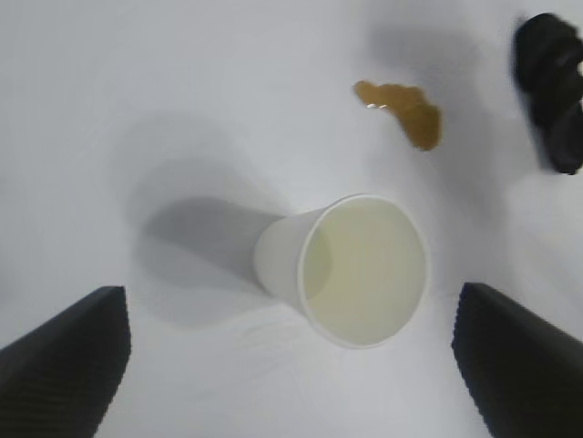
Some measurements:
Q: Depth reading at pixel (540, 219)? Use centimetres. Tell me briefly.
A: Judging by eye, pixel (540, 219) is 37.9 cm from the camera.
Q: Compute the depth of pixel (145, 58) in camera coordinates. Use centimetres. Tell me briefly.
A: The scene depth at pixel (145, 58) is 24.9 cm.
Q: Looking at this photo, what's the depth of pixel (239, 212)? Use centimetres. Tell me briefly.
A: The image puts pixel (239, 212) at a depth of 26.8 cm.
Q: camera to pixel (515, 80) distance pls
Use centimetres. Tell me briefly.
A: The camera is separated from pixel (515, 80) by 35.8 cm.
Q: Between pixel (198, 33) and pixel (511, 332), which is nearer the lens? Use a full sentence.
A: In the depth comparison of pixel (511, 332) and pixel (198, 33), the closer one is pixel (511, 332).
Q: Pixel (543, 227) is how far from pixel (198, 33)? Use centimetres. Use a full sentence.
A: Measured in 3D, the distance from pixel (198, 33) to pixel (543, 227) is 30.0 cm.
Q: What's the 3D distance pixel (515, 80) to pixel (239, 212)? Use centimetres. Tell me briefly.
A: Between pixel (515, 80) and pixel (239, 212), the distance is 23.8 cm.
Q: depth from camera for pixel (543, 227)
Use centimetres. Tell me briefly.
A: The z-distance from the camera to pixel (543, 227) is 37.9 cm.
